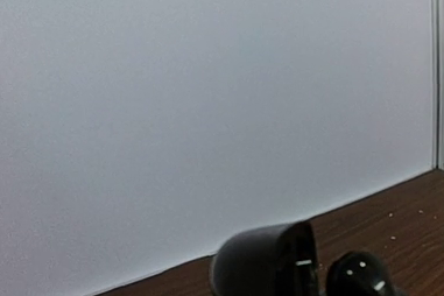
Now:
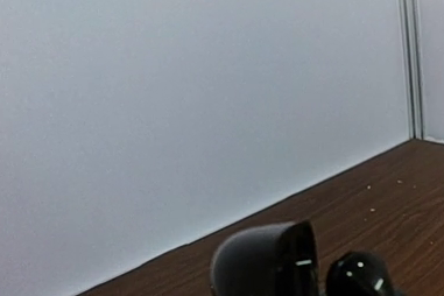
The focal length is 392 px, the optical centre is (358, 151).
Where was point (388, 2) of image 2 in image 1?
[422, 32]
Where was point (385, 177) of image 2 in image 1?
[407, 205]
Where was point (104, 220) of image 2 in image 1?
[129, 225]
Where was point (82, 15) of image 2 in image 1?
[123, 24]
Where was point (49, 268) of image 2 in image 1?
[70, 266]
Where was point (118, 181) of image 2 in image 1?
[146, 188]
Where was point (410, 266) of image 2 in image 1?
out of view
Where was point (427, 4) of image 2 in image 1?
out of view
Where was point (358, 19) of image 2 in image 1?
[391, 47]
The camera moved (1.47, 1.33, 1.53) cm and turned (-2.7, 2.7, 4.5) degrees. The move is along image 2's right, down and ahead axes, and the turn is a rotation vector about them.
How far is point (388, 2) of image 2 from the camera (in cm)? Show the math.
In image 1: (422, 32)
Lens distortion: too large to triangulate
Estimated depth ≈ 86.3 cm
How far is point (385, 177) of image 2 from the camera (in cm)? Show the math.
In image 1: (407, 205)
Lens distortion: small
Without the rotation = (407, 205) rotated by (2.7, -2.7, -4.5) degrees = (391, 183)
Disparity in x = 391 - 385 = 6 px, too small to triangulate
Estimated depth ≈ 74.7 cm
